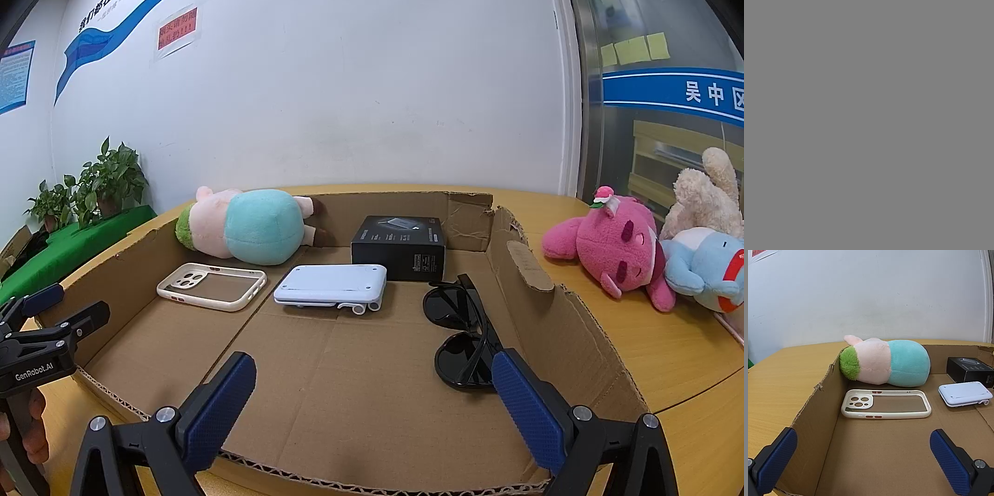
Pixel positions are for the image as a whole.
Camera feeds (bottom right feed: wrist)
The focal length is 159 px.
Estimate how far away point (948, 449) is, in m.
0.077
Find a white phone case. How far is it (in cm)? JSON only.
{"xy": [885, 404], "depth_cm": 27.5}
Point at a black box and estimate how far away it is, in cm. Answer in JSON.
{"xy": [971, 369], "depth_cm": 28.6}
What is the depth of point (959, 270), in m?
0.621
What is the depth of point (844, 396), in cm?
30.3
